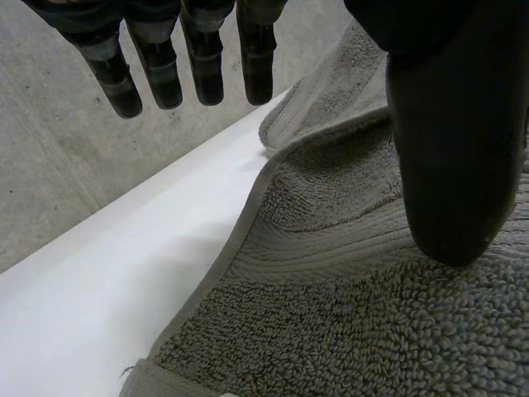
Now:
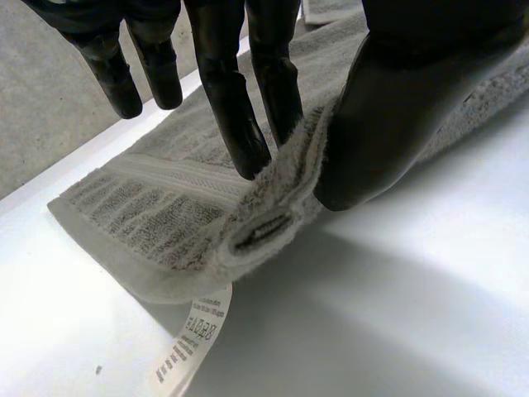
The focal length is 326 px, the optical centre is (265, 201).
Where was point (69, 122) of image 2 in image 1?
[19, 222]
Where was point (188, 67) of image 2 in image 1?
[179, 150]
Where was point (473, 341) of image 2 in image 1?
out of view
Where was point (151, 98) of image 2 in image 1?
[134, 187]
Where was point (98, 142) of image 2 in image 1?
[58, 249]
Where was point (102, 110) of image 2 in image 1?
[69, 204]
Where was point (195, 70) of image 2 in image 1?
[188, 154]
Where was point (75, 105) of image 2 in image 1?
[31, 199]
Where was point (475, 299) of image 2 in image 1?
out of view
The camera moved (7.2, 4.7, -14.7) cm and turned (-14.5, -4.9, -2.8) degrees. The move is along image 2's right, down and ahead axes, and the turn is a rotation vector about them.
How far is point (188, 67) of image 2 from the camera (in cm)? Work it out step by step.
In image 1: (179, 150)
Lens distortion: small
With the camera's turn undone = (179, 150) rotated by (14.5, 4.9, 2.8) degrees = (208, 58)
Disparity in x = 208 - 188 = 20 px
Pixels from centre = 208 - 265 = -57 px
Depth = (focal length * move right - pixels from centre * move ahead) / disparity = (326 * 7.2 - (-57) * (-14.7)) / 20 = (2347.2 - 837.9) / 20 = 1509.3 / 20 = 75.5 cm
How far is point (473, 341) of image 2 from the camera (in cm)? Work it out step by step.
In image 1: out of view, so can't triangulate
Estimated depth ≈ 10.4 cm
